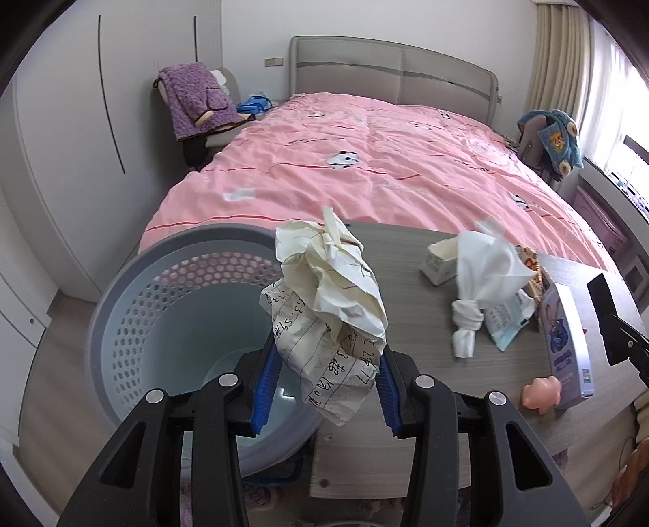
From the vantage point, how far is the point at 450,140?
93.8 centimetres

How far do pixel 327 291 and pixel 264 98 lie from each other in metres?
2.215

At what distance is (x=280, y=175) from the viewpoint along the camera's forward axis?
0.559m

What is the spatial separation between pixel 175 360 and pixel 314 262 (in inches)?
13.49

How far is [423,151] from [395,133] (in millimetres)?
238

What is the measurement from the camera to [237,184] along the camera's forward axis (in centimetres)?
53.2

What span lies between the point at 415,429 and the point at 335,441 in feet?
0.409

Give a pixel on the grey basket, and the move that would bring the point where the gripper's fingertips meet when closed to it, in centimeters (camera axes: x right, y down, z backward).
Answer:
(122, 324), offset (-23.5, 2.1, -8.4)

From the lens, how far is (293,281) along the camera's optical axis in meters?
0.092

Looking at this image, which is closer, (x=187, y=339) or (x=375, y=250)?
(x=375, y=250)

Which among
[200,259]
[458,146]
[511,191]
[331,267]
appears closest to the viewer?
[331,267]

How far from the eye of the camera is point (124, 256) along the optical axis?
3.384 feet

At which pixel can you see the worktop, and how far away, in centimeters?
[406, 284], 26.0 centimeters

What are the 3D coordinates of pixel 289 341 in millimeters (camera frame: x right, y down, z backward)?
(-14, 25, -93)

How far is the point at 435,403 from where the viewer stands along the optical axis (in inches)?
2.50

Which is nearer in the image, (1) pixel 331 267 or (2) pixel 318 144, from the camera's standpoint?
(1) pixel 331 267

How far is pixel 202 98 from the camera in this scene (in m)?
0.948

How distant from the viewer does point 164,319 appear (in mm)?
287

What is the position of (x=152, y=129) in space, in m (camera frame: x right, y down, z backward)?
(-1.026, -0.869, -1.016)
